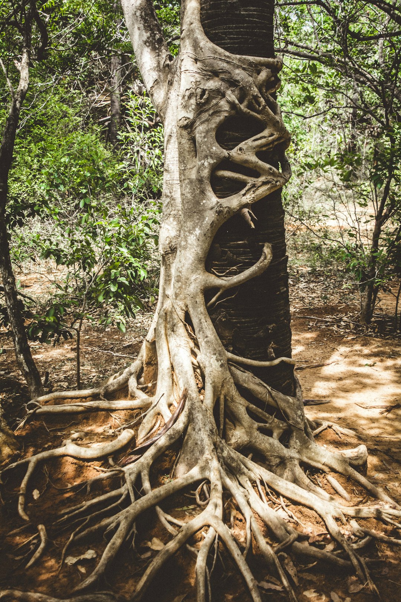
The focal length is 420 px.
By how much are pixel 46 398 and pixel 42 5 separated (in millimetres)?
8057

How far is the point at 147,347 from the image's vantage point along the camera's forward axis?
4.09 meters

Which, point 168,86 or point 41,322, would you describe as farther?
point 41,322

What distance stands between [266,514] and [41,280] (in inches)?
369

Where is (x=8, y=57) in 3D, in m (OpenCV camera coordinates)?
(-3.08, -3.91, 6.68)

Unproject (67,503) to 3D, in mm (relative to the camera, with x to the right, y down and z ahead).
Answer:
(-962, 1465, 3012)

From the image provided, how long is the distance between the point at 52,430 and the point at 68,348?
13.1ft

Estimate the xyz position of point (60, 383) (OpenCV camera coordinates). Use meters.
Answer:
(-2.01, 1.18, 5.95)

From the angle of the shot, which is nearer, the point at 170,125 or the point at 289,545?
the point at 289,545

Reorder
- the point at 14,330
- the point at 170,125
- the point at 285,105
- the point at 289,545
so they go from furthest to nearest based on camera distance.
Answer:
1. the point at 285,105
2. the point at 14,330
3. the point at 170,125
4. the point at 289,545

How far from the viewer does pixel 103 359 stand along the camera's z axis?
23.0ft

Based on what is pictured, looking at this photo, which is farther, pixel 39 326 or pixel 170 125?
pixel 39 326

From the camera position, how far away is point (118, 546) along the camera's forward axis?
252 cm

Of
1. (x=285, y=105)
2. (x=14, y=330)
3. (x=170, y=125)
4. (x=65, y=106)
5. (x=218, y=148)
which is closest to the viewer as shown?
(x=218, y=148)

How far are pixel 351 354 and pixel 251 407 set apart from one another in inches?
152

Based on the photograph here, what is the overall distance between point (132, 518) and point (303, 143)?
1057cm

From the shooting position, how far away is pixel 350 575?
2516 millimetres

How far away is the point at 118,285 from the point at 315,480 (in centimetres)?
304

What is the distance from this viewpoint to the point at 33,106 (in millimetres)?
11422

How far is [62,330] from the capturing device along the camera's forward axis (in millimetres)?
4914

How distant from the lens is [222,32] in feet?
10.4

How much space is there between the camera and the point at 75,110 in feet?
40.4

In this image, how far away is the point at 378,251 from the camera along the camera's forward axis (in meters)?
7.09
